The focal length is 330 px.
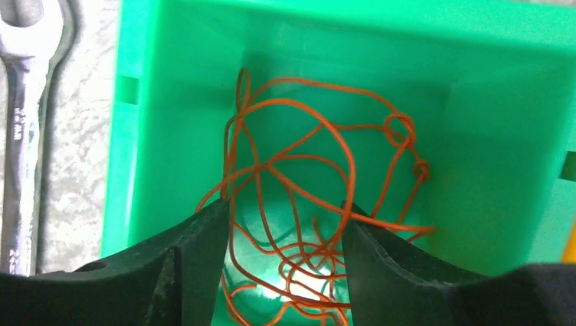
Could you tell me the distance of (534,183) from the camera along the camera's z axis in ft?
0.27

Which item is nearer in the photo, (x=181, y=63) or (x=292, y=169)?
(x=181, y=63)

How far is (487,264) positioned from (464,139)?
0.157 ft

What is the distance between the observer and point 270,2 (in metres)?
0.08

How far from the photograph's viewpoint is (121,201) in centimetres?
9.6

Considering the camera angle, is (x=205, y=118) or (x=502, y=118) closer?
(x=502, y=118)

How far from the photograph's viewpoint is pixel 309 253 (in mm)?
167

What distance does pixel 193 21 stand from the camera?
0.10m

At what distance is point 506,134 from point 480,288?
75 mm

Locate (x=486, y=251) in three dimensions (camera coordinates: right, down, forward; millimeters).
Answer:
(62, 28, 102)

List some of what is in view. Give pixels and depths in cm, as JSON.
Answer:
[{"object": "wrench", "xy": [18, 135], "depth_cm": 17.9}, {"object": "green bin", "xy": [501, 135], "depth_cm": 10.0}]

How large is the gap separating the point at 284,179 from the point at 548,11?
0.369ft

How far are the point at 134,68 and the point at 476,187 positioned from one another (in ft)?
0.37

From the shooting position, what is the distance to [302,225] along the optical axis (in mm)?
165

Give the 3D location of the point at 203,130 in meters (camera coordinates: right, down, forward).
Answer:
(-0.032, -0.013, 0.129)

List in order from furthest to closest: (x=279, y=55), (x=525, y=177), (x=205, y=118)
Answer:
(x=279, y=55), (x=205, y=118), (x=525, y=177)

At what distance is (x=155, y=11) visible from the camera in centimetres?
8.3

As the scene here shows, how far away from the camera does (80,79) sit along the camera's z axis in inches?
6.82
